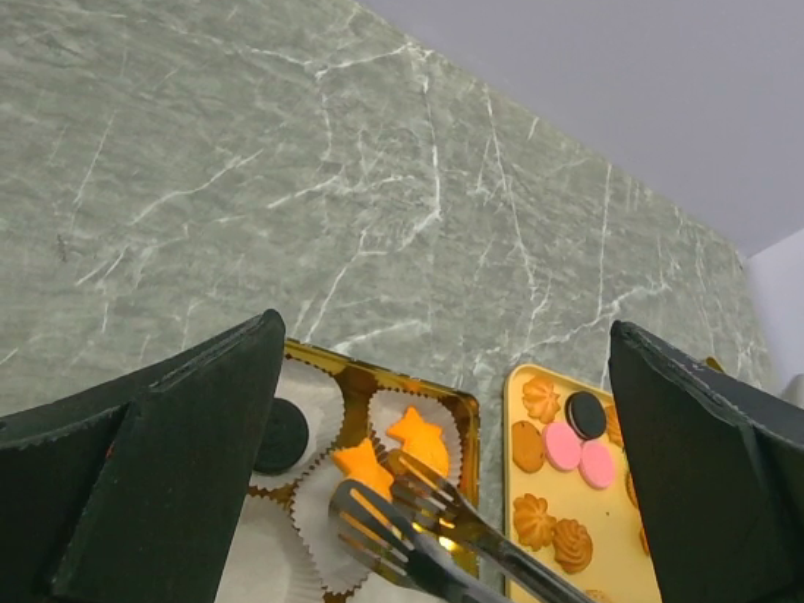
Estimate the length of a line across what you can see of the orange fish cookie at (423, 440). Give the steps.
Real size ≈ 4.6 cm
Edge pixels: (398, 421), (448, 459)
Size in pixels = √((448 − 398)² + (459 − 421)²) = 63 px
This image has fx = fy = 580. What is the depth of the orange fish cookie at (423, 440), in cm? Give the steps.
Distance = focal length × real size ÷ size in pixels = 580 × 4.6 ÷ 63 = 42.3 cm
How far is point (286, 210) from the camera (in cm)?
47.0
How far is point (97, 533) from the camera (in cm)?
7.6
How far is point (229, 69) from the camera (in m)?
0.504
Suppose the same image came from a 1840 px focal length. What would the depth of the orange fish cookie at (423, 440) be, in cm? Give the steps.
Distance = focal length × real size ÷ size in pixels = 1840 × 4.6 ÷ 63 = 134.3 cm
